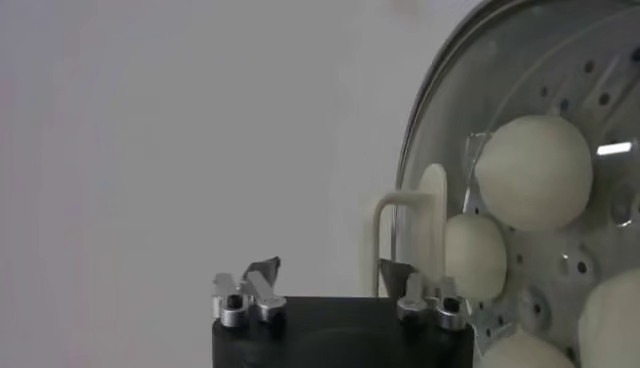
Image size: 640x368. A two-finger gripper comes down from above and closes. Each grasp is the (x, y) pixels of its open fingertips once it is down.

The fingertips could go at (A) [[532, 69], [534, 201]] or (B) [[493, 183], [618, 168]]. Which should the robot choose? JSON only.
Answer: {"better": "B", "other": "finger_hits_object"}

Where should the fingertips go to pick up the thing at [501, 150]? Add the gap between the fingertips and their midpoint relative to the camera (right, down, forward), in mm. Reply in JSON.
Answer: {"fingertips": [[526, 232], [562, 110]], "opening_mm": 83, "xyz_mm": [141, -6, 207]}

